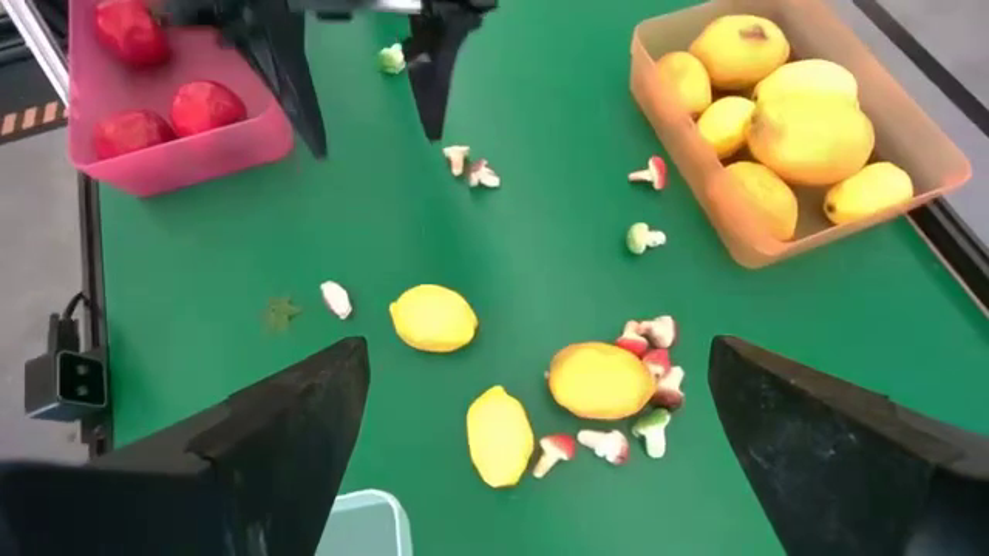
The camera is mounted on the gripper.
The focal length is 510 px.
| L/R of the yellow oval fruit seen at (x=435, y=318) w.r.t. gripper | Left |
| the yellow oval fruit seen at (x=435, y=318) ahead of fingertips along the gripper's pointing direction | 26.4 centimetres |
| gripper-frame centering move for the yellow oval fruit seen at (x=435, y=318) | Left by 5.7 centimetres, down by 11.4 centimetres |
